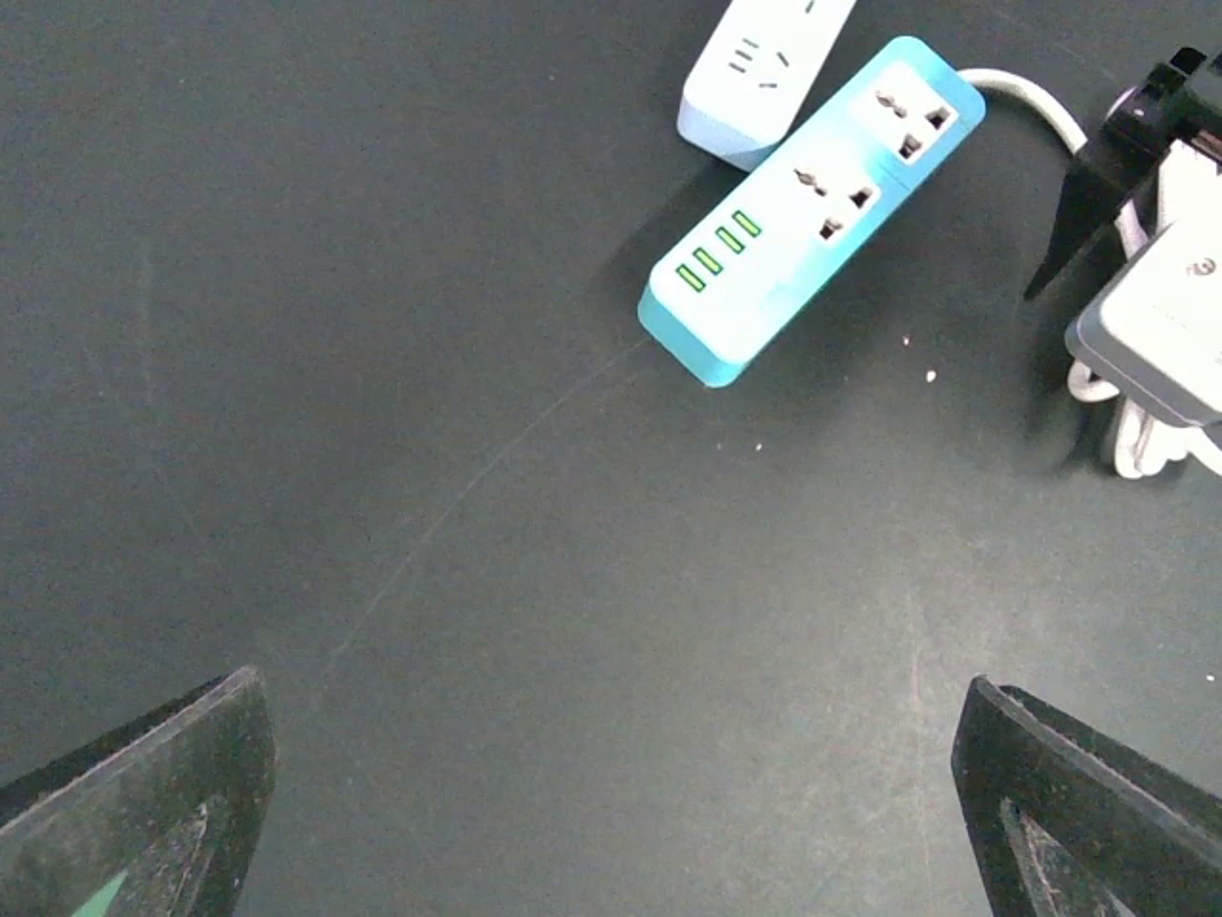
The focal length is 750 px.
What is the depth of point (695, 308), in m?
0.273
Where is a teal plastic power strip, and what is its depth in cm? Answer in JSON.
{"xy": [812, 201], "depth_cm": 28.5}
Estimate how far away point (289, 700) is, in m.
0.265
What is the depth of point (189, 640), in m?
0.265
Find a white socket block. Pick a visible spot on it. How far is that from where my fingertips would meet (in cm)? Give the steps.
Where the fingertips would meet: pixel (617, 723), depth ≈ 9.6 cm
White socket block: pixel (764, 65), depth ≈ 29.6 cm
Ahead = object depth − fingertip depth = 29.6 − 9.6 = 20.0 cm
Right of the fingertips ≈ 6.0 cm
Down from the fingertips ≈ -19.1 cm
Straight-line distance = √(ahead² + right² + down²) = √(20.0² + 6.0² + (-19.1)²) = 28.3 cm
